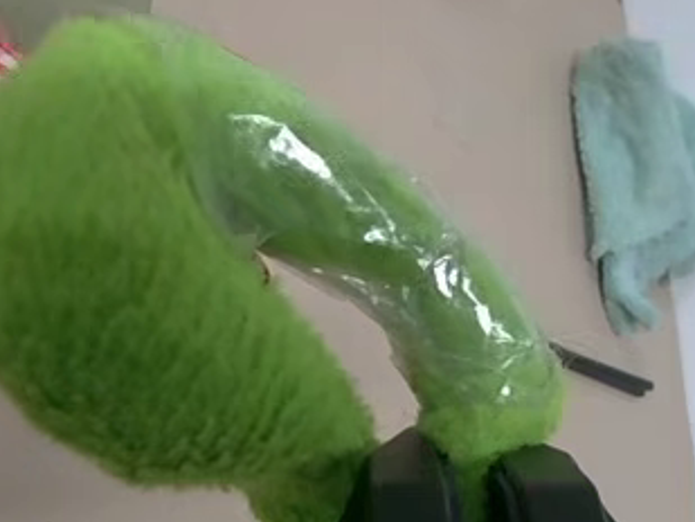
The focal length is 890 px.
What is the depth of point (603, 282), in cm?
56.3
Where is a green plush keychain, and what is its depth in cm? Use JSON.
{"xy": [124, 169], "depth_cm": 7.3}
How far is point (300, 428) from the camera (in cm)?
9.0
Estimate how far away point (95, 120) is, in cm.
7.2
